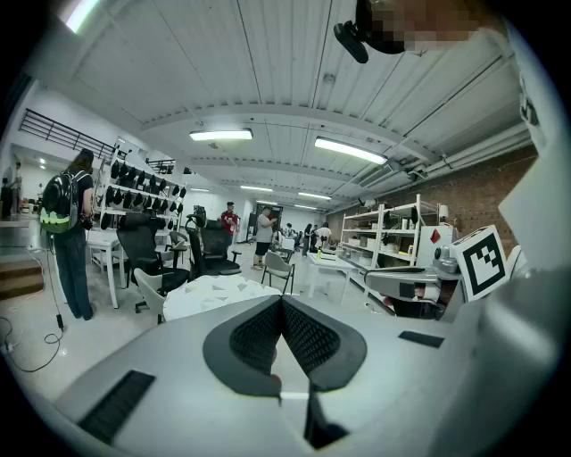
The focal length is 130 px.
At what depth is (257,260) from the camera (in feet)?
11.498

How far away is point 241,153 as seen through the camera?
10.232ft

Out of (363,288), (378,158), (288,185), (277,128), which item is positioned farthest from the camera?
(288,185)

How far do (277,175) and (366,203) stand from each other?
2.908 metres

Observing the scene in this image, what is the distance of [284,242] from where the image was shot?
3410 millimetres

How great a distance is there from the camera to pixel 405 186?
2.484m

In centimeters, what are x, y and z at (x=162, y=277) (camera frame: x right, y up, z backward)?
(-103.2, -41.9, -88.9)

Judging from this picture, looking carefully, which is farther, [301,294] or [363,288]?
[363,288]

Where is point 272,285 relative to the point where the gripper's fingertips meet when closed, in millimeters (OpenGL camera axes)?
(-222, -1090, -2471)

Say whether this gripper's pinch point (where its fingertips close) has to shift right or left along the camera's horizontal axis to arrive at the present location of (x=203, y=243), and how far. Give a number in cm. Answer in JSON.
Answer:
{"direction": "left", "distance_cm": 133.2}

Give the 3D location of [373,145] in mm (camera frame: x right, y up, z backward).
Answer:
(1695, 1554, -2019)

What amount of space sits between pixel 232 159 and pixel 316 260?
3216 mm

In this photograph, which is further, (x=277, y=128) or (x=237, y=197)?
(x=237, y=197)

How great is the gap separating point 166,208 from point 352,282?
4.981 metres

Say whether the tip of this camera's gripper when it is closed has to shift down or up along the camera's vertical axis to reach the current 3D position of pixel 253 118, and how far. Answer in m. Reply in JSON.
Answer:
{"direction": "up", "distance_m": 1.909}

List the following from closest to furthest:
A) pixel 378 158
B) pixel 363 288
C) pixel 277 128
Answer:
pixel 378 158, pixel 277 128, pixel 363 288

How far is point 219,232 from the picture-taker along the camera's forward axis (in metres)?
2.339

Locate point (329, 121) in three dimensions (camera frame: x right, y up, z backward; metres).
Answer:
(0.643, 1.478, -1.523)

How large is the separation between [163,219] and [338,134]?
4009 mm

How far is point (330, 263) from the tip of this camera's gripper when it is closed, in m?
1.915

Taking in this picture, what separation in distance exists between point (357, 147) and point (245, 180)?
14.760 ft

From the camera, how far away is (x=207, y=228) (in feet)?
7.086

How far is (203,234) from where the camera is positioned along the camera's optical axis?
6.833 feet

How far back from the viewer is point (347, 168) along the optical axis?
10.288 feet

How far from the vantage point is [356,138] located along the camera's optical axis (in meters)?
1.975

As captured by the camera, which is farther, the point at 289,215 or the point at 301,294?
the point at 289,215

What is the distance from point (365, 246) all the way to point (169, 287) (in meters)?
3.682
